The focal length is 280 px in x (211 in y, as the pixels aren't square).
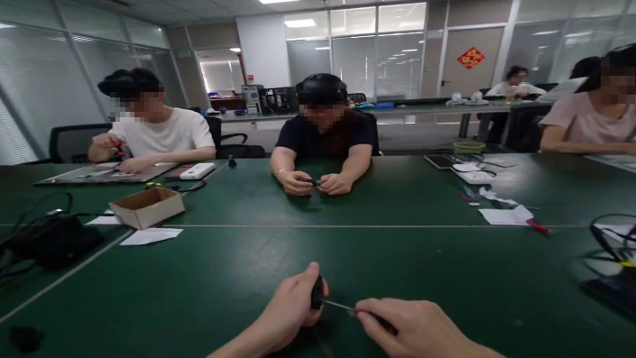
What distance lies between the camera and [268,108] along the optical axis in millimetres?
3209

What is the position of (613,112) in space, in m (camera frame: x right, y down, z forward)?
(1.190, -0.359, 1.124)

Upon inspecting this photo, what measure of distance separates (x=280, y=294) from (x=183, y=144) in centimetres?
126.1

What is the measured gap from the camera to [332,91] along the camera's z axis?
0.94m

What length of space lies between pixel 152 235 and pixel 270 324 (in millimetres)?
452

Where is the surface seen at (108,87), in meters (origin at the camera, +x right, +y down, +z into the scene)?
(-0.872, -0.508, 1.148)

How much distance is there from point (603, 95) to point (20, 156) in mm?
5537

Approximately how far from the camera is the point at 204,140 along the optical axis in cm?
131.1

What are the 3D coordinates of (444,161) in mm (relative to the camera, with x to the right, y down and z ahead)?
(458, -86, 1020)

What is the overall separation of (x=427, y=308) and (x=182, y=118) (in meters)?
1.40

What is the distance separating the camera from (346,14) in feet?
16.25

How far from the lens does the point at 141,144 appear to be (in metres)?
1.42

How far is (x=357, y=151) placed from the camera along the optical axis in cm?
102.4

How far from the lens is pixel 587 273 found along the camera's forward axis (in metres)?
0.45

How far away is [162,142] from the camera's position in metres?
1.39

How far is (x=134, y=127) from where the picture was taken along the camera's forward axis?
138.8 centimetres

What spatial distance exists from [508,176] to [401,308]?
76.2 cm

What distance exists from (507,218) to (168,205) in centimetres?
78.4
